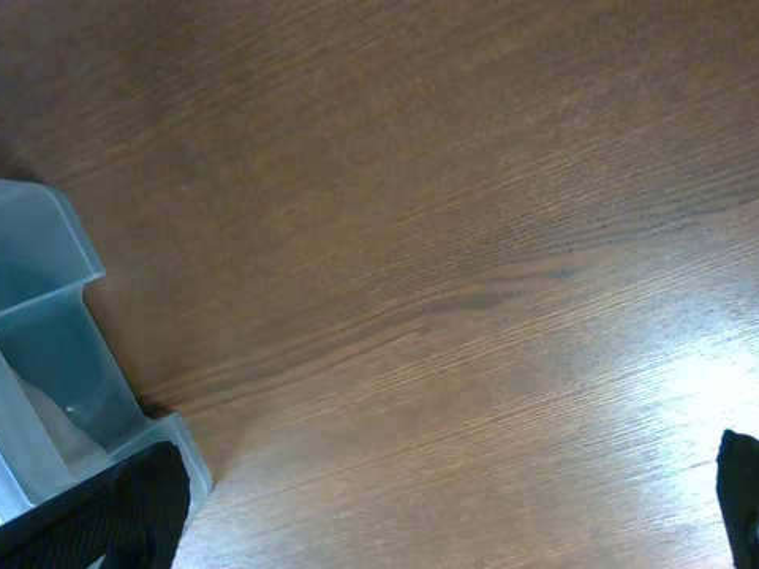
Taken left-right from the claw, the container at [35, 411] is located 188mm left.
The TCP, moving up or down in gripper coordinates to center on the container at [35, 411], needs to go 85mm down.
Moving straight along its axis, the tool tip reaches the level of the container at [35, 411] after 120mm.
